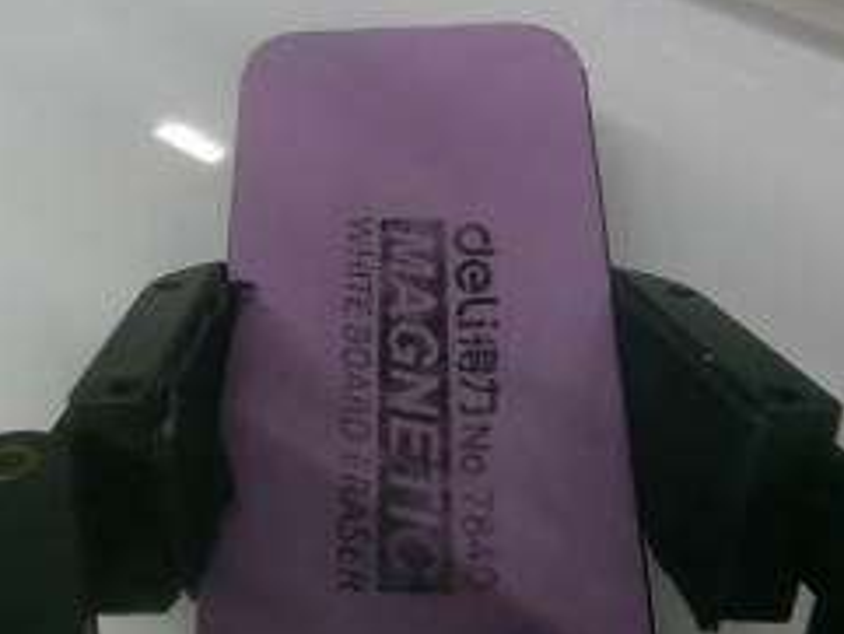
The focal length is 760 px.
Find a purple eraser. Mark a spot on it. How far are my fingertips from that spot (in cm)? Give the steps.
Where the fingertips would meet: pixel (398, 331), depth ≈ 11.2 cm
Purple eraser: pixel (425, 579), depth ≈ 7.5 cm
Forward = object depth - fingertip depth = 7.5 - 11.2 = -3.7 cm
Right of the fingertips ≈ 0.0 cm
Down from the fingertips ≈ 2.2 cm
Straight-line distance = √(forward² + right² + down²) = √((-3.7)² + 0.0² + 2.2²) = 4.3 cm
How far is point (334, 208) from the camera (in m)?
0.090
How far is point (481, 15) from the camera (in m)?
0.147
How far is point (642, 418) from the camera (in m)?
0.079
